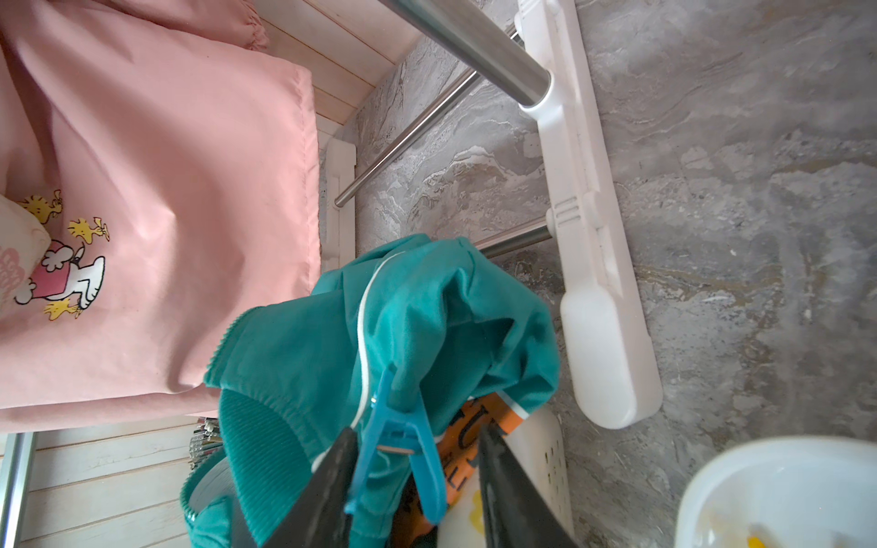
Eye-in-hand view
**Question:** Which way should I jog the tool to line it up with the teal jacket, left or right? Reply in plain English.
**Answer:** Left for the teal jacket.

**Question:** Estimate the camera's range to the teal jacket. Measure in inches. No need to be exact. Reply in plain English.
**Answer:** The camera is 6 inches from the teal jacket.

